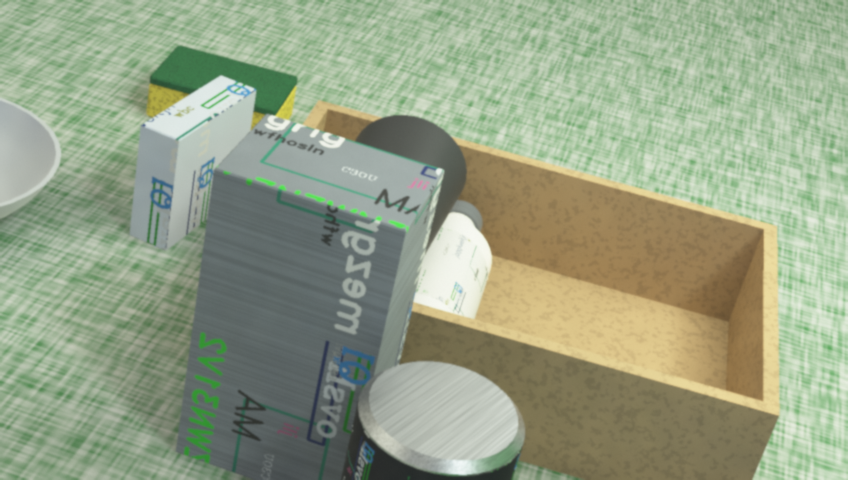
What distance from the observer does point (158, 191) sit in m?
0.854

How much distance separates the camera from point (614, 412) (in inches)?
29.27

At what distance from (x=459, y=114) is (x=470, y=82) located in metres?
0.061

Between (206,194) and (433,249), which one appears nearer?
(433,249)

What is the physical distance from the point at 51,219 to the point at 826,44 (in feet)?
2.691

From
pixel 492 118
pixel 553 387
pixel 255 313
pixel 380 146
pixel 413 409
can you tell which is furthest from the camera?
pixel 492 118

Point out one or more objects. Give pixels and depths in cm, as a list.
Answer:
- box (186, 159): 85.0 cm

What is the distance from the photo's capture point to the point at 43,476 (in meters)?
0.692

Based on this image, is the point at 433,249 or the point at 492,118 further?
the point at 492,118

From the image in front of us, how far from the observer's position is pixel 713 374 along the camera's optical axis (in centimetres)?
87.1

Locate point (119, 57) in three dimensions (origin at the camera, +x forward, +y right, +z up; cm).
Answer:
(107.5, -22.9, 13.7)

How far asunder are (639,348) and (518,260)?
10.4cm

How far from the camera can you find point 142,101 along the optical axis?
1025 mm

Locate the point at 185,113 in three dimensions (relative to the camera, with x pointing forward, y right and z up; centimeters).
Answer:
(85.9, -14.3, 7.6)

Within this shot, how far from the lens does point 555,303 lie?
90.3cm

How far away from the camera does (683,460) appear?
0.749 m

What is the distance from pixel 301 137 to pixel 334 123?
0.238 m

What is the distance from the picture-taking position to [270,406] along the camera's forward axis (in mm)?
692
